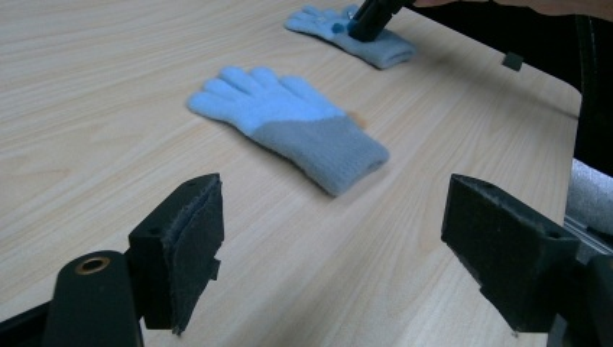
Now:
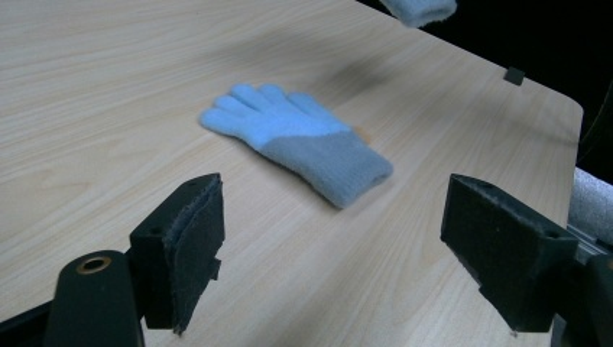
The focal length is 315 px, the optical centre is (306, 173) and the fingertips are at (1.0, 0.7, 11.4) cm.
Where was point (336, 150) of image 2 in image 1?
[330, 135]
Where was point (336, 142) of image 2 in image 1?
[330, 127]
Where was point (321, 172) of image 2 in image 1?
[315, 158]
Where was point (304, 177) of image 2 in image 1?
[296, 163]
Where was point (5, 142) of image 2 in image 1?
out of view
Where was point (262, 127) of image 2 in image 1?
[253, 112]
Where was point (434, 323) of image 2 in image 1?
[431, 313]
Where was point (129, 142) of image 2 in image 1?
[112, 127]
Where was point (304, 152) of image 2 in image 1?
[297, 137]
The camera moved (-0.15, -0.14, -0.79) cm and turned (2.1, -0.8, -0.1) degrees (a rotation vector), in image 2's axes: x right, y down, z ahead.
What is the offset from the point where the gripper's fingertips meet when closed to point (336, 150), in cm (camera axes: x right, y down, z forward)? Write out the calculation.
In image 1: (330, 135)
Lens distortion: small
Without the rotation = (330, 135) rotated by (-2.1, 0.8, 0.1) degrees = (334, 147)
Shift in y = 147 - 150 = -3 px, too small to triangulate
Estimated depth ≈ 20.6 cm
Right of the camera = (x - centre x) * depth / focal length = (336 - 306) * 20.6 / 315 = 2.0 cm
Down from the camera = (y - centre y) * depth / focal length = (150 - 173) * 20.6 / 315 = -1.5 cm
Offset = (right, down, depth) - fingertips = (2.0, -1.5, 20.6) - (1.0, 0.7, 11.4) = (1.0, -2.2, 9.2) cm
Between the fingers? no
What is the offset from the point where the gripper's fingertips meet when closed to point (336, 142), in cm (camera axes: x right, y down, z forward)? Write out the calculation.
In image 1: (330, 127)
Lens distortion: small
Without the rotation = (330, 127) rotated by (-2.1, 0.8, 0.1) degrees = (334, 139)
Shift in y = 139 - 142 = -3 px, too small to triangulate
Estimated depth ≈ 21.4 cm
Right of the camera = (x - centre x) * depth / focal length = (336 - 306) * 21.4 / 315 = 2.0 cm
Down from the camera = (y - centre y) * depth / focal length = (142 - 173) * 21.4 / 315 = -2.1 cm
Offset = (right, down, depth) - fingertips = (2.0, -2.1, 21.4) - (1.0, 0.7, 11.4) = (1.0, -2.8, 10.0) cm
Between the fingers? no
